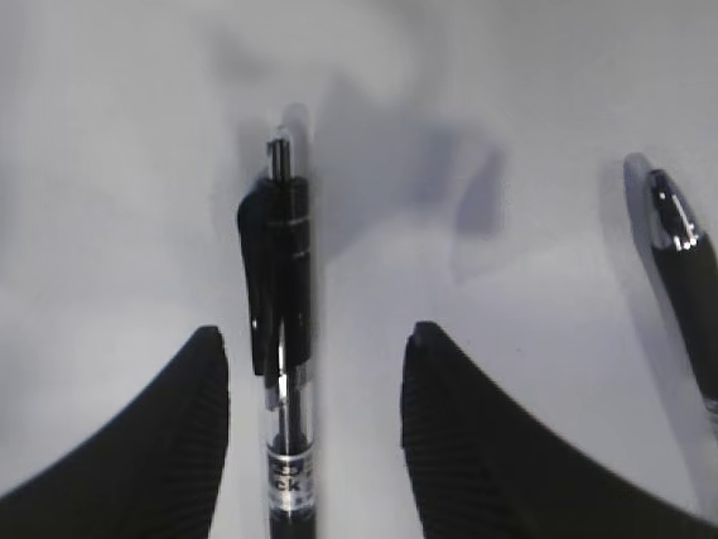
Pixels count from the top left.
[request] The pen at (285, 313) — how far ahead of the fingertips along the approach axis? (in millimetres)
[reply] 18 millimetres from the fingertips.
